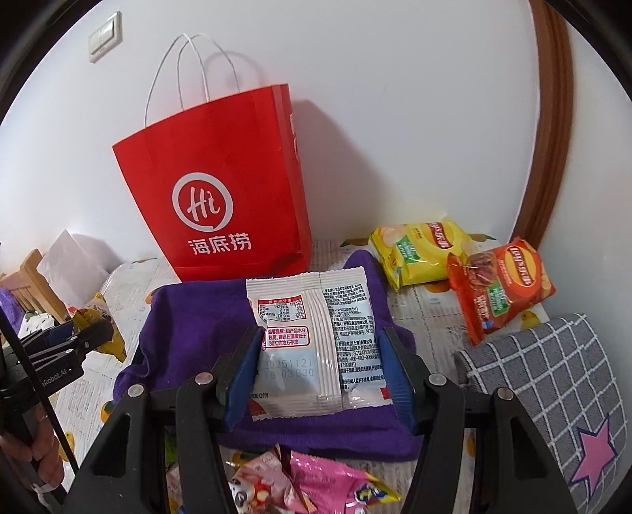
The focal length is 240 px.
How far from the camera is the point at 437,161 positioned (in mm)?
345

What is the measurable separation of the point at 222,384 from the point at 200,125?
246 millimetres

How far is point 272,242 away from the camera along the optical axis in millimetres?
309

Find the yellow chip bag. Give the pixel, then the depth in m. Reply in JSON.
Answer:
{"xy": [418, 248], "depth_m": 0.324}

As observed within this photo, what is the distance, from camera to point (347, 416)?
206 mm

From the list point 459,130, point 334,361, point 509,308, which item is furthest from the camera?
point 459,130

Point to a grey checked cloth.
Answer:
(544,375)

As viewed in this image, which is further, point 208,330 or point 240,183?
point 208,330

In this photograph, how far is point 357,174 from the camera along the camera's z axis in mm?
367

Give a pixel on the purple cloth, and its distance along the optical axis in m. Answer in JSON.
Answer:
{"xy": [189, 324], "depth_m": 0.316}

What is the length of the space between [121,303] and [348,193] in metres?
0.491

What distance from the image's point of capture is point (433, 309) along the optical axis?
1.009 feet

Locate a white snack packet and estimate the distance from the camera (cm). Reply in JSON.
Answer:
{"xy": [311, 348], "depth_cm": 10.4}

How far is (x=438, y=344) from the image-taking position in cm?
26.8

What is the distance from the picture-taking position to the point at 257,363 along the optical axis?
0.100m

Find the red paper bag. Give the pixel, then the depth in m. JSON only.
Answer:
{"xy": [221, 197], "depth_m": 0.258}

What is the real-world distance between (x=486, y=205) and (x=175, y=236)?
552 mm

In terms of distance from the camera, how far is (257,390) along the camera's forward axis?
95 millimetres

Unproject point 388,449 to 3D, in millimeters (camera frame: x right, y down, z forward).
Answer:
(61, 163, 171)

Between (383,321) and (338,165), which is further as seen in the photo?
(338,165)

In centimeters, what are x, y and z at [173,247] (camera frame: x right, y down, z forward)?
(-21.8, -3.3, 31.3)

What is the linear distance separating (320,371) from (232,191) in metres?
0.229
